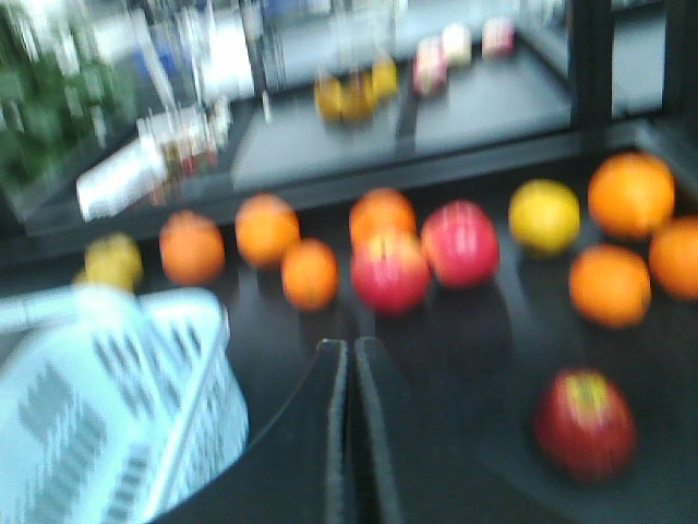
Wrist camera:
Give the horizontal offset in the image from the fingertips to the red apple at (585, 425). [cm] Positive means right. +17.4
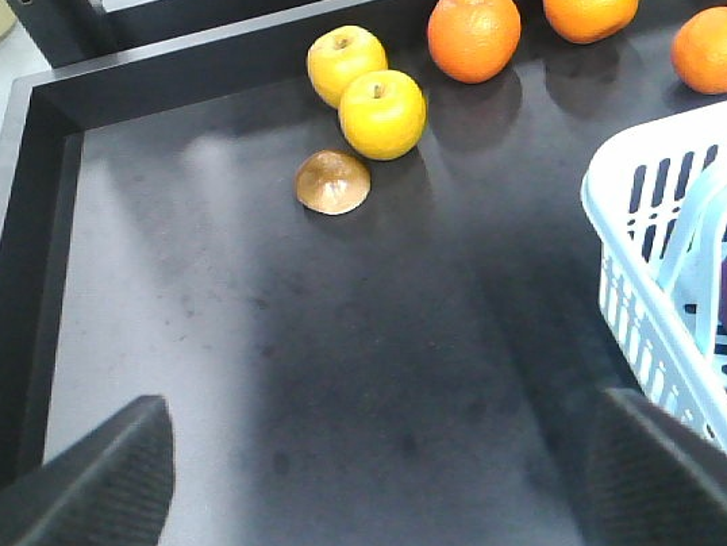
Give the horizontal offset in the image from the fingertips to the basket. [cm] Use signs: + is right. +19.2
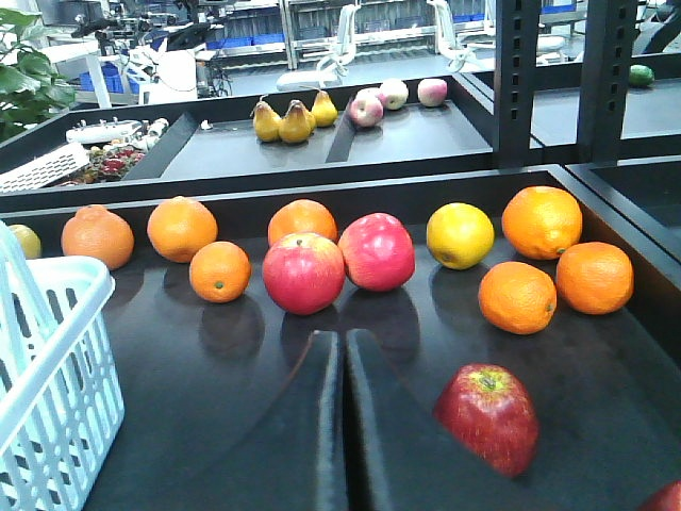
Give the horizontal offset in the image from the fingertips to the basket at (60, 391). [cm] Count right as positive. -18.6
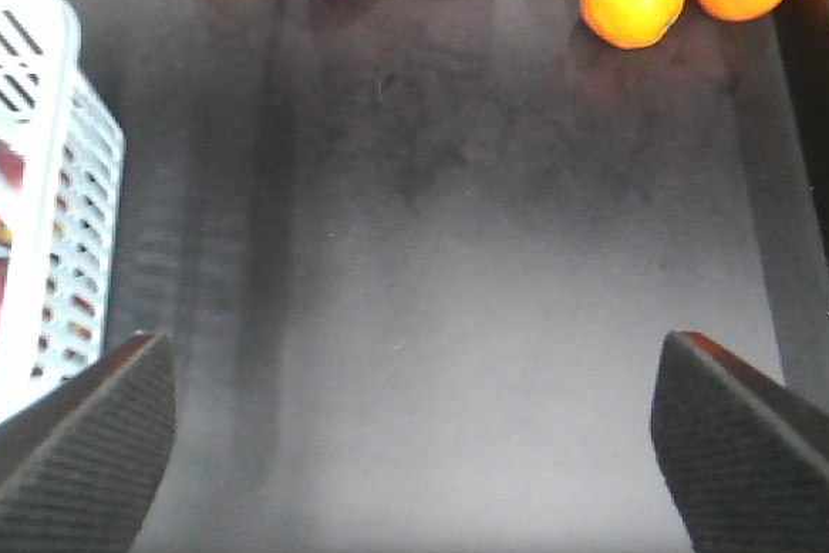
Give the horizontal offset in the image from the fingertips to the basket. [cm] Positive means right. -20.0
